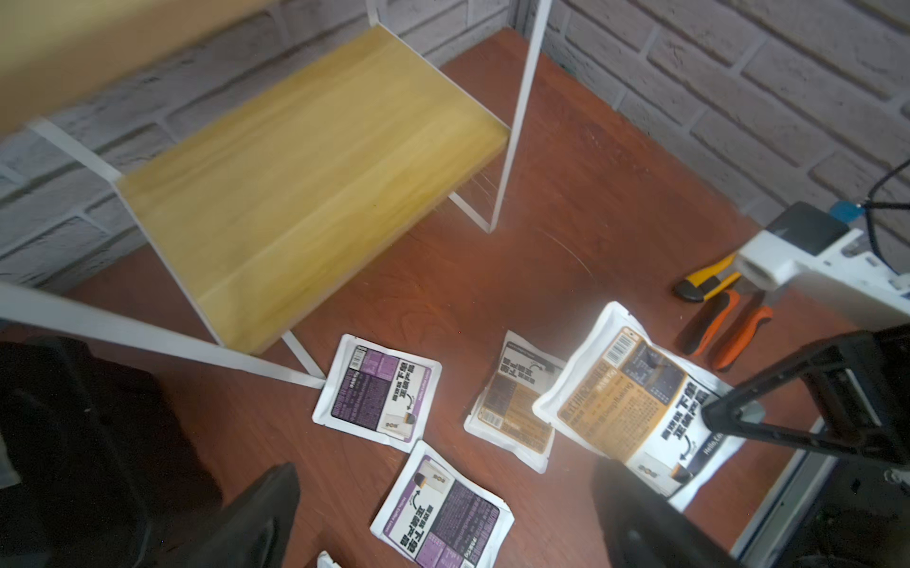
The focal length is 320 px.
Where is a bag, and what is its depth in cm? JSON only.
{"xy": [374, 403], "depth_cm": 35.9}
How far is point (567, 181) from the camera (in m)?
0.483
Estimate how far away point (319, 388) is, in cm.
37.3
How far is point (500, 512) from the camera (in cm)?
32.9
